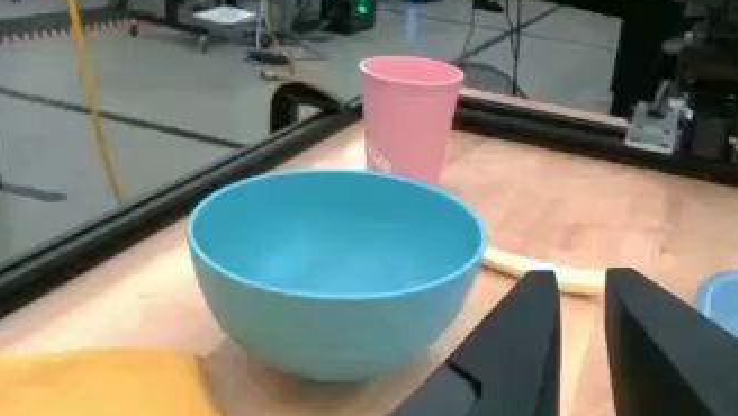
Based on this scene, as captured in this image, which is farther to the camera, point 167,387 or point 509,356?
point 167,387

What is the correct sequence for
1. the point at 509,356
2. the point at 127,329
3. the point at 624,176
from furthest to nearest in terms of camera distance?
the point at 624,176 → the point at 127,329 → the point at 509,356

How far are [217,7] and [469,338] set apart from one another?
15.225 ft

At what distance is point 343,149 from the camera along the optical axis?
732 mm

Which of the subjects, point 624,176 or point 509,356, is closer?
point 509,356

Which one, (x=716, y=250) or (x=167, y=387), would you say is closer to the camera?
(x=167, y=387)

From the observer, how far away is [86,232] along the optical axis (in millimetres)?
514

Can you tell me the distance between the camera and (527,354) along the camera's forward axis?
0.250 ft

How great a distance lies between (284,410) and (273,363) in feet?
0.087

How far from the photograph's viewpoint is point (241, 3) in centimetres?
450.4

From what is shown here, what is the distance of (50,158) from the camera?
2.931 meters

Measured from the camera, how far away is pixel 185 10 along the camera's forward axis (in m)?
4.497

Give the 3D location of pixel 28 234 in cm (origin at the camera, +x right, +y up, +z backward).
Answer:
(-99.5, -7.4, -239.5)

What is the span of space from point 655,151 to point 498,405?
0.718 metres

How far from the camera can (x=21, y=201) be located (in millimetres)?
2607

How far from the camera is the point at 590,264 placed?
53.4cm

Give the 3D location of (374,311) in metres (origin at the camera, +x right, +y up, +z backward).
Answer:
(0.004, -0.046, -0.338)

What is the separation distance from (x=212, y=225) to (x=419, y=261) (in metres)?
0.117

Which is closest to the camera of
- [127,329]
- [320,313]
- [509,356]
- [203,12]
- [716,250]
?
[509,356]

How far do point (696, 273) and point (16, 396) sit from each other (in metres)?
0.433

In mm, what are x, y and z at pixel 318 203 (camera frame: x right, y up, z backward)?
(-29, 3, -460)

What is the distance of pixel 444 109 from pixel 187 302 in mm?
239

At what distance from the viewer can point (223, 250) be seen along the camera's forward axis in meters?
0.420
